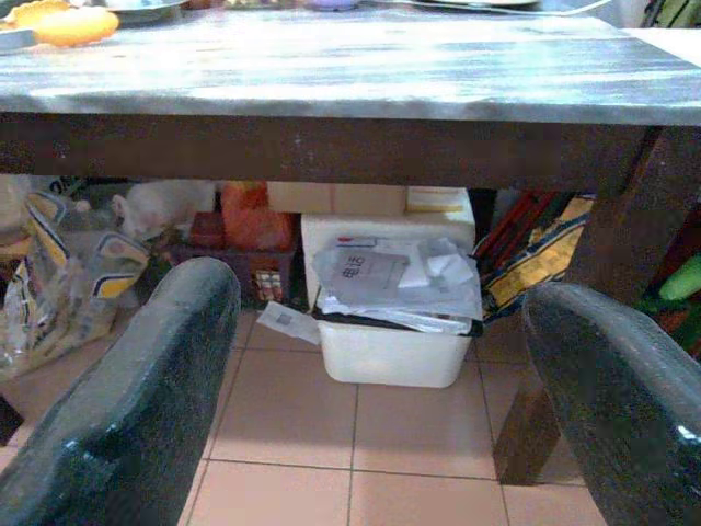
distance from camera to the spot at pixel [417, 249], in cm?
Roughly 91.5 centimeters from the viewpoint.
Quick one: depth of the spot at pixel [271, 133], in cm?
40.2 centimeters.
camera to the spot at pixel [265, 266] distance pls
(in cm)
Around 109.0 centimeters.
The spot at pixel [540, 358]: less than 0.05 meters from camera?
No.
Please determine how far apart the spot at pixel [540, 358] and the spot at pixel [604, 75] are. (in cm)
About 41.1 centimeters.
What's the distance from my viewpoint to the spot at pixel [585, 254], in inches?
Close to 20.2 inches.
